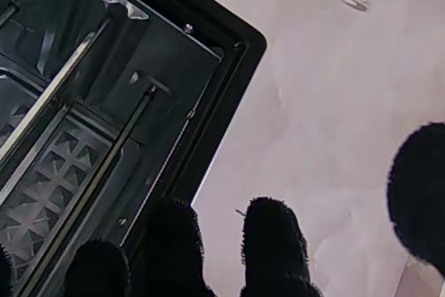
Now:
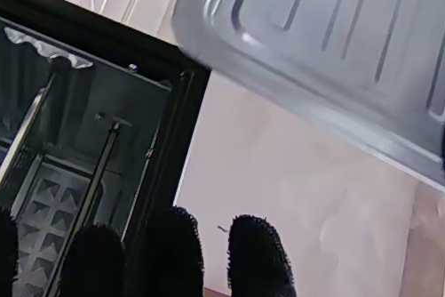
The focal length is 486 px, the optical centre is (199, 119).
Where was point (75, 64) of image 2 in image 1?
[131, 14]
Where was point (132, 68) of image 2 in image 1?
[188, 28]
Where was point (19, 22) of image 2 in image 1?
out of view
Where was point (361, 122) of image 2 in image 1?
moved
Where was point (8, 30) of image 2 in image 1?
out of view
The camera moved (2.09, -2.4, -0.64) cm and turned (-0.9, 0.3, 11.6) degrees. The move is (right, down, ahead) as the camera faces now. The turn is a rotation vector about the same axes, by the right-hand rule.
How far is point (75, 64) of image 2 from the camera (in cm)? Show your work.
In image 1: (131, 14)
Lens distortion: small
With the camera's turn undone = (131, 14) rotated by (0.9, -0.3, -11.6) degrees = (108, 22)
Disparity in y = 22 − 64 = -42 px
Pixels from centre = 22 − 119 = -97 px
Depth = (focal length × move down − pixels from centre × move ahead) / disparity = (486 × (-2.4) − (-97) × (-0.64)) / (-42) = (-1166.4 − 62.08) / (-42) = -1228.48 / (-42) = 29.2 cm
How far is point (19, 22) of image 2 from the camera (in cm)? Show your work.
In image 1: out of view, so can't triangulate
Depth ≈ 28.6 cm
